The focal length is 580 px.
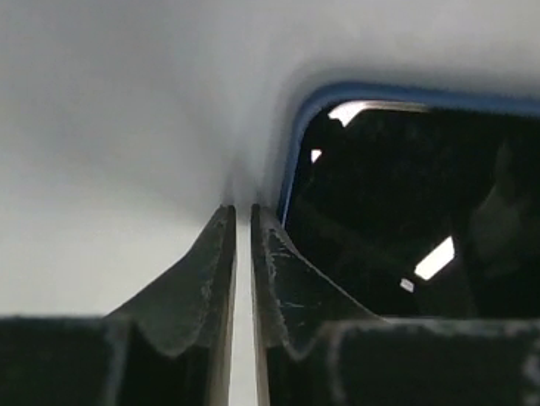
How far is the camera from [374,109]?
13.1 cm

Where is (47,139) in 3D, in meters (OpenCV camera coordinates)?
(-0.053, -0.015, 0.132)

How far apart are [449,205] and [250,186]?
5.0cm

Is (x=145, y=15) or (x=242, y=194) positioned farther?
(x=242, y=194)

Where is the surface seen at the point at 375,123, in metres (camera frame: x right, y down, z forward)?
(0.024, -0.019, 0.132)

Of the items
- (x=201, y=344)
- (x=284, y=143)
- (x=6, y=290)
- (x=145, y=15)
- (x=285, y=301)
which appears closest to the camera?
(x=201, y=344)

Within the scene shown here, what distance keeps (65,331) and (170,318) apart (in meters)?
0.046

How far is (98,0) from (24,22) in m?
0.017

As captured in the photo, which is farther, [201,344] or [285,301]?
[285,301]

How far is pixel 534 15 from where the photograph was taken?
0.410ft

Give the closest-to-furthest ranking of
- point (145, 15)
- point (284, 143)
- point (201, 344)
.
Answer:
point (201, 344) → point (145, 15) → point (284, 143)

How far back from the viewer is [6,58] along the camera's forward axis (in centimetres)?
12.0

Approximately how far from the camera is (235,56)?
124 millimetres

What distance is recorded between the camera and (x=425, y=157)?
0.137m

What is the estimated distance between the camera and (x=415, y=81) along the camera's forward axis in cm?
13.2

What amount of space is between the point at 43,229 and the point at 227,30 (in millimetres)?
72

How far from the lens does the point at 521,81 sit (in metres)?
0.135

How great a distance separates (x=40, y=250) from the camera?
0.152 m

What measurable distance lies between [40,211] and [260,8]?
7.6cm

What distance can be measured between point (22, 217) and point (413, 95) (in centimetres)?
10.2

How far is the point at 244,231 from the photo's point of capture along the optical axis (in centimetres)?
15.3

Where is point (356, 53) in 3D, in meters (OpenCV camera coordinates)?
(0.019, -0.034, 0.127)
